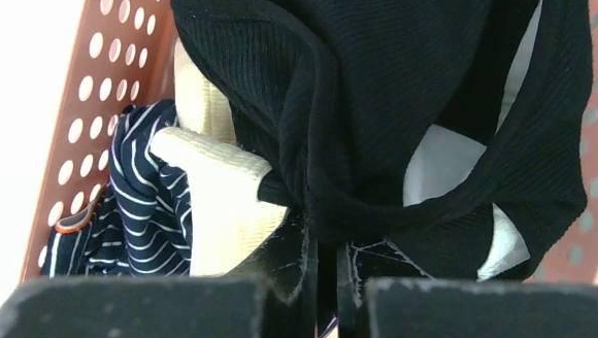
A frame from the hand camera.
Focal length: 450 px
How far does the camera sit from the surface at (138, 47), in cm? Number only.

18.4

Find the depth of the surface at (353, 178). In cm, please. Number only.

11.4

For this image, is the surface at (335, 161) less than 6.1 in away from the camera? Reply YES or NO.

YES

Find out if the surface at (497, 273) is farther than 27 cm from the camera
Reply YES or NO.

NO

